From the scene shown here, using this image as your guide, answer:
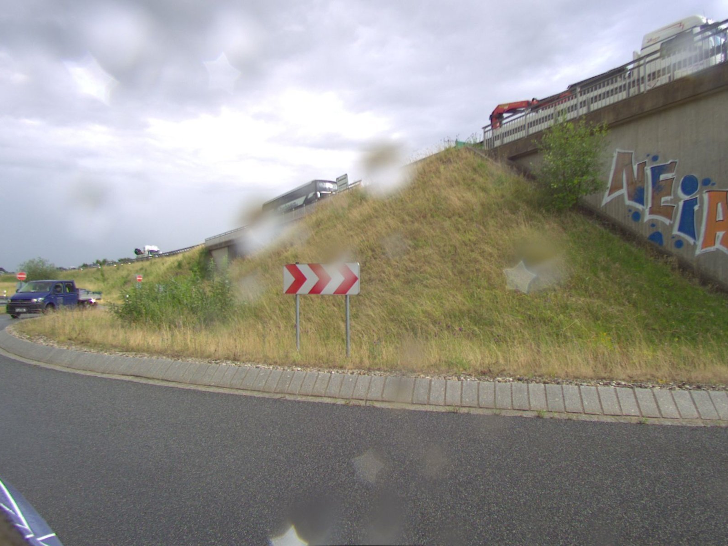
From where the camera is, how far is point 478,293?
988 centimetres

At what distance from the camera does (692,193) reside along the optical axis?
11718mm

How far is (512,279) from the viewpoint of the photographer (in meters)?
9.94

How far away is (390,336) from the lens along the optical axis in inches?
357

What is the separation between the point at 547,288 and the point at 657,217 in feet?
17.5

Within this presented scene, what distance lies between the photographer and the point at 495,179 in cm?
1435

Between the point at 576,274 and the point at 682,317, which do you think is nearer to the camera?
the point at 682,317

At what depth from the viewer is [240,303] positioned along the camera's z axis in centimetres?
1458

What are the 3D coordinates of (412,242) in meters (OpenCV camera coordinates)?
(1.32, -0.81, 12.31)

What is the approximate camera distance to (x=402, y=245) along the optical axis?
12463 mm

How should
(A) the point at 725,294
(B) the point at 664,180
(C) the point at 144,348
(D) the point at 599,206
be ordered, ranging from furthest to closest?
(D) the point at 599,206 > (B) the point at 664,180 > (A) the point at 725,294 > (C) the point at 144,348

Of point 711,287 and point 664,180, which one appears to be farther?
point 664,180

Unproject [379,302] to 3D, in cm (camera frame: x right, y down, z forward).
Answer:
(36, 65, 1043)

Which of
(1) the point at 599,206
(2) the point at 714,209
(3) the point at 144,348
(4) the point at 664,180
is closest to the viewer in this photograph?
(3) the point at 144,348

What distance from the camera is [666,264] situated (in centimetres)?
1057

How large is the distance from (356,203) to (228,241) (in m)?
35.8

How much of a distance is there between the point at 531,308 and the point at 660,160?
271 inches

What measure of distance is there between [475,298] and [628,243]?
180 inches

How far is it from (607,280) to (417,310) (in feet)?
13.8

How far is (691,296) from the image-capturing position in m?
9.41

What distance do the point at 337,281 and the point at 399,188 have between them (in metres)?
10.7

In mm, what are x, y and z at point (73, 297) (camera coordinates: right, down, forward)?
(-16262, 1316, 25562)
